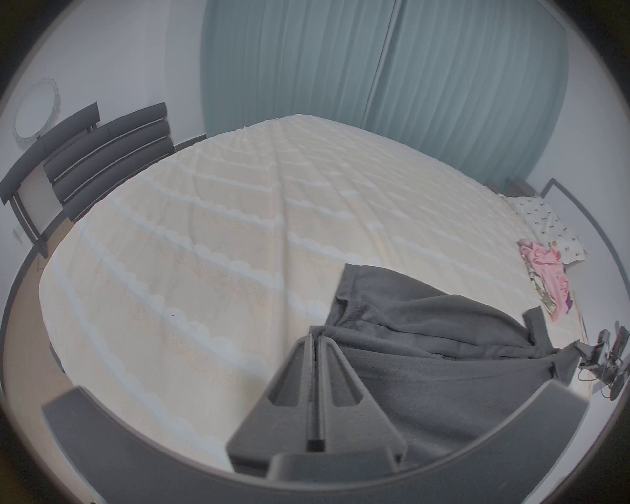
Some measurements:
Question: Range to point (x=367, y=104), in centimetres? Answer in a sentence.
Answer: From where the picture was taken, point (x=367, y=104) is about 102.3 centimetres away.

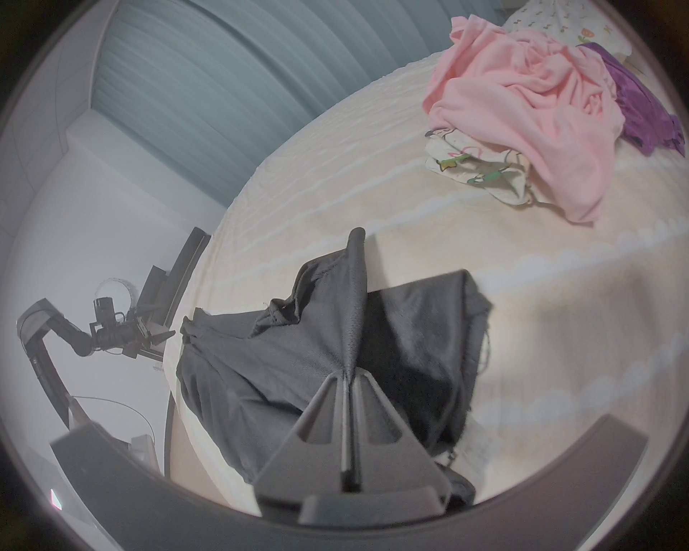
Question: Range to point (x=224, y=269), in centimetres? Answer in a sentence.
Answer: From where the picture was taken, point (x=224, y=269) is about 44.1 centimetres away.

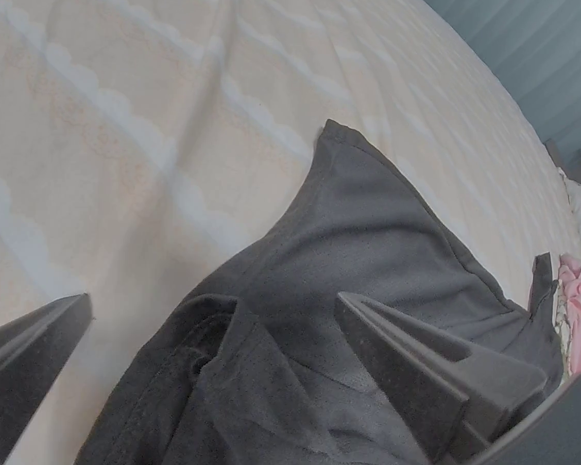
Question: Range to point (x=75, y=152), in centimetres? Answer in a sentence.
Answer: From where the picture was taken, point (x=75, y=152) is about 9.4 centimetres away.

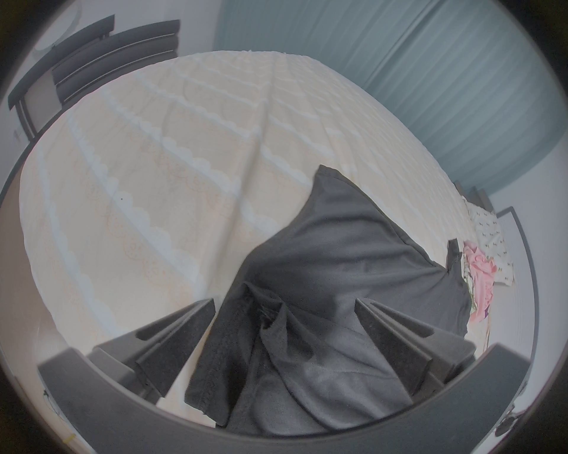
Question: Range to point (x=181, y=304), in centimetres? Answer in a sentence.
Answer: From where the picture was taken, point (x=181, y=304) is about 9.1 centimetres away.

